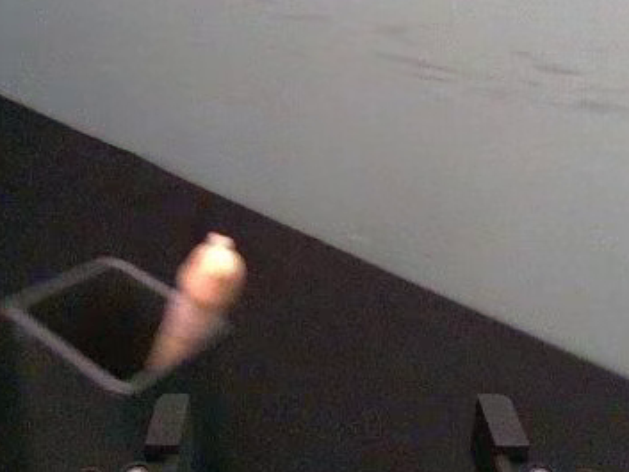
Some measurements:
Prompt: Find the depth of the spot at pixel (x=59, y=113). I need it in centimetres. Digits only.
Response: 72.4

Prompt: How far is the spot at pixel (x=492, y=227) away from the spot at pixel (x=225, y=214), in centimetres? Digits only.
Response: 21.9

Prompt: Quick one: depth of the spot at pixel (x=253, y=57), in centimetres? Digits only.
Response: 55.4

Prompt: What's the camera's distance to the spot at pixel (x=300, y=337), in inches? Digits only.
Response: 17.8

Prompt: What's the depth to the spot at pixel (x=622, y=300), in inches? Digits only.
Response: 17.8

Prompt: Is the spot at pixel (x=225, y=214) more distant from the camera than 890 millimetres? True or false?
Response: false

